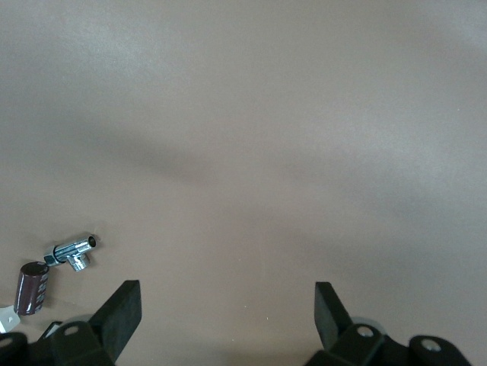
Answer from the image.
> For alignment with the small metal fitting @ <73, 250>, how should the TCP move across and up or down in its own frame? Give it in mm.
Left 199 mm and down 32 mm.
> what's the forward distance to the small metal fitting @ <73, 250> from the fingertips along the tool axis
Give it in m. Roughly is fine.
0.19 m.
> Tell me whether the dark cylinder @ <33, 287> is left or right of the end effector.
Left.
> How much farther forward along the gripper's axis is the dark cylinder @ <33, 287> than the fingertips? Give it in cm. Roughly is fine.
19 cm.
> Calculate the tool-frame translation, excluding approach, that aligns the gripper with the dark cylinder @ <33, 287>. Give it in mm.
Left 253 mm and down 79 mm.
